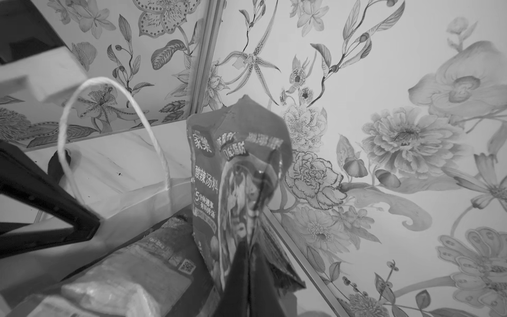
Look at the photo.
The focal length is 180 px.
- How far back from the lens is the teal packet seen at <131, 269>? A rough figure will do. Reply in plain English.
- Around 13 centimeters.
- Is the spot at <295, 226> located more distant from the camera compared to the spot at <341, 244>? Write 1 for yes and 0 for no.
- 1
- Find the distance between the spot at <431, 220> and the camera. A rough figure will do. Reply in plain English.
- Close to 29 centimeters.
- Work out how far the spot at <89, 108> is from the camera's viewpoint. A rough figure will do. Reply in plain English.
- Looks like 46 centimeters.
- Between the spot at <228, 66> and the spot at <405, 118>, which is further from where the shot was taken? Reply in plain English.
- Looks like the spot at <228, 66>.
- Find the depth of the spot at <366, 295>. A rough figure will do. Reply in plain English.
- The camera is 40 centimeters from the spot at <366, 295>.
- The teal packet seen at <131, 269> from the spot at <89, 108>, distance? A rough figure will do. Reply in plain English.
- About 50 centimeters, straight-line.
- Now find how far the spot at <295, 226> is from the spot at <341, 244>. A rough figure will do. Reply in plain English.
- Looks like 11 centimeters.
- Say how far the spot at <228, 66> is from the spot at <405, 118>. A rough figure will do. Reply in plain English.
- 42 centimeters
